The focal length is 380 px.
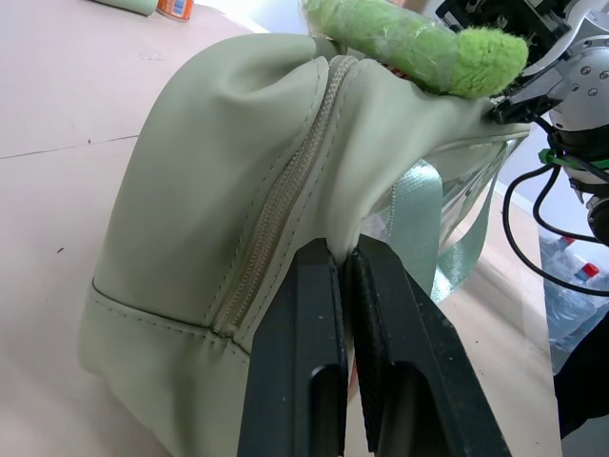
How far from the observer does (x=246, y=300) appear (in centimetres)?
11.1

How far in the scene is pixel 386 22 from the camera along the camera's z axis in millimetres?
117

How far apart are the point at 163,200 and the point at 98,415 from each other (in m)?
0.092

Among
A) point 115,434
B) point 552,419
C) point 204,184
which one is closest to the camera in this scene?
point 204,184

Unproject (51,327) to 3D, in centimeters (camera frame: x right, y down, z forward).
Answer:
(-10.8, 4.1, 15.8)

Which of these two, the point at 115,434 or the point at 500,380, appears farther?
the point at 500,380

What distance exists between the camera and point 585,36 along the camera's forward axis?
0.243 m

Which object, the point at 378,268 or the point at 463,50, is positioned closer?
the point at 378,268

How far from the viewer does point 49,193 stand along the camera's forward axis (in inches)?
8.48

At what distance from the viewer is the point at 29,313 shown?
159 mm

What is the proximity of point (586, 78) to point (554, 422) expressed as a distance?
0.778 feet

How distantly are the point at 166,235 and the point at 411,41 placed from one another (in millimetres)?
95

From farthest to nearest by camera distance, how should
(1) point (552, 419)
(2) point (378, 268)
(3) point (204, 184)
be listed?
1. (1) point (552, 419)
2. (3) point (204, 184)
3. (2) point (378, 268)

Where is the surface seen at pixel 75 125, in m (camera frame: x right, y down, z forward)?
(-0.171, -0.079, 0.275)

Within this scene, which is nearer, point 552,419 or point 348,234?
point 348,234

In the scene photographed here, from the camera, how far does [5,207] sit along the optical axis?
0.196m

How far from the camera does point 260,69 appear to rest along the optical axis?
0.106 m

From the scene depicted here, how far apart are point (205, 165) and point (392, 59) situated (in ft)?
0.223

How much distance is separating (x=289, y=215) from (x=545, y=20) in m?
0.169

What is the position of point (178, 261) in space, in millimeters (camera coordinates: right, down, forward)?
(-37, 9, 109)

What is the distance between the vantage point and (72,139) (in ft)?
0.859

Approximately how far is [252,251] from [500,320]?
1.021 ft

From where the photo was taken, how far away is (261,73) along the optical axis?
106 mm
